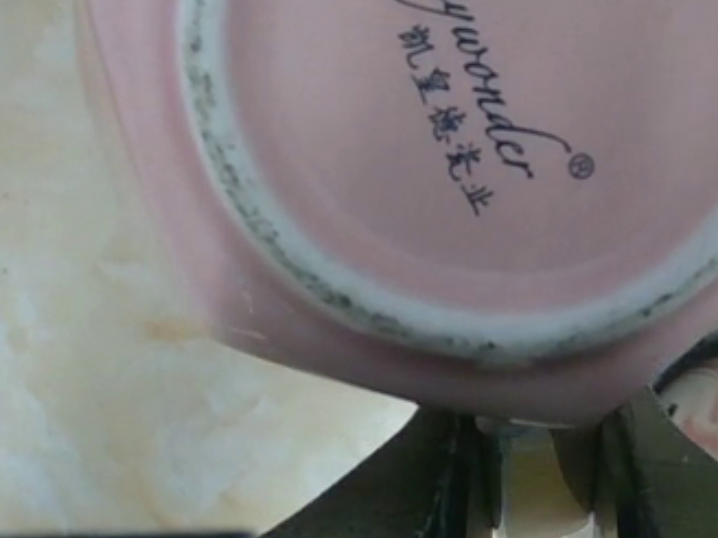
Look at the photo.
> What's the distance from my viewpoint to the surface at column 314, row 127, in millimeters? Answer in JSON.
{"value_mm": 94}
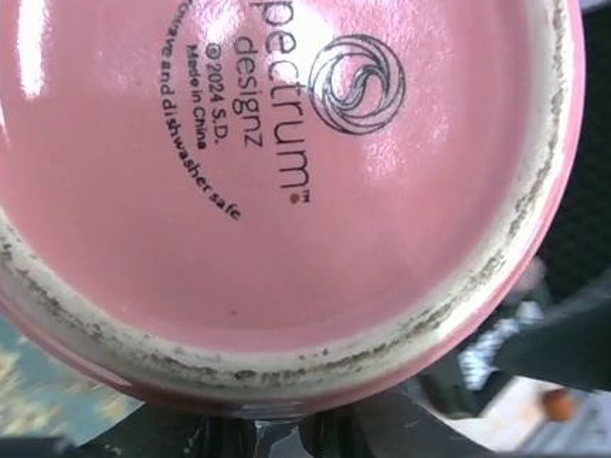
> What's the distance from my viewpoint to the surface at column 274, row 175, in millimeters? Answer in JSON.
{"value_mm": 71}
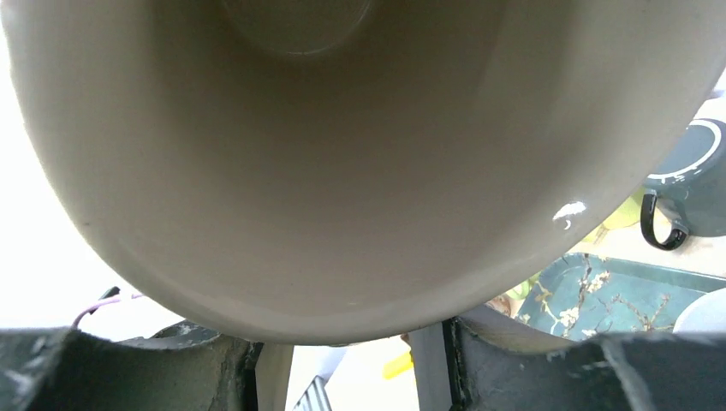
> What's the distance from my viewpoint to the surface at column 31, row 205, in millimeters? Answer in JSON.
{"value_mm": 695}
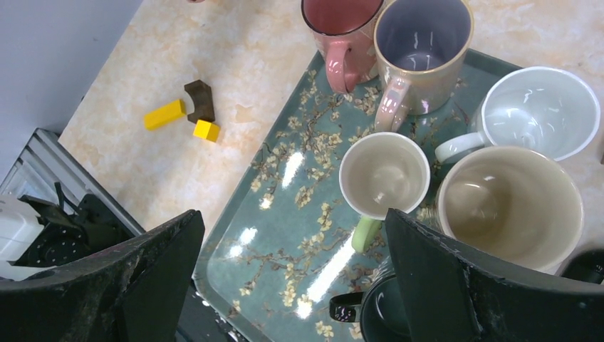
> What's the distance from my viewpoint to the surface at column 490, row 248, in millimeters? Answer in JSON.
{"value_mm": 292}
